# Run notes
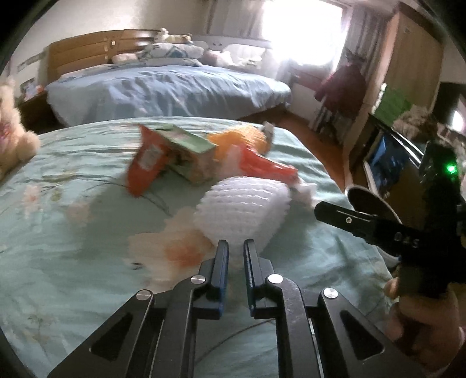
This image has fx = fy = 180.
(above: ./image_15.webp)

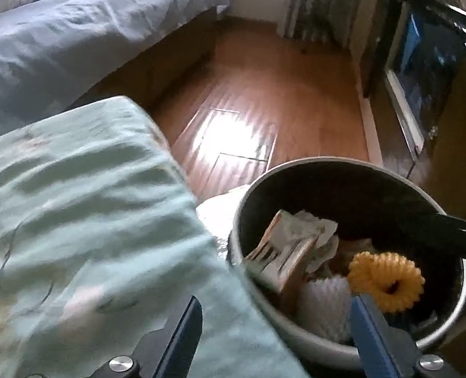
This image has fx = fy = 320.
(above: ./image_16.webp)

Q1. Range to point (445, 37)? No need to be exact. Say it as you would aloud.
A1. Fifty-four centimetres

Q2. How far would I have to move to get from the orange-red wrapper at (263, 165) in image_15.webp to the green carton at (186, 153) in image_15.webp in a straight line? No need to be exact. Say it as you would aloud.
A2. Eight centimetres

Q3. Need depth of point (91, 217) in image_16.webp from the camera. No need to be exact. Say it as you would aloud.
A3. Twenty-one centimetres

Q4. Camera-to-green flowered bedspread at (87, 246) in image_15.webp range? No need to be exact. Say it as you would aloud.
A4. Twelve centimetres

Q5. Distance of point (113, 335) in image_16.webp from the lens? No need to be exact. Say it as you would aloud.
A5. Fifteen centimetres

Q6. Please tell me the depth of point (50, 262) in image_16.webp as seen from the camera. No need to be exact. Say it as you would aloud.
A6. Eighteen centimetres

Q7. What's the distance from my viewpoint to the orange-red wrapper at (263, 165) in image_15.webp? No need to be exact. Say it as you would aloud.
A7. Eighteen centimetres

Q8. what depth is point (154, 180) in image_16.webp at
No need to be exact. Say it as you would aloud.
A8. Twenty-four centimetres

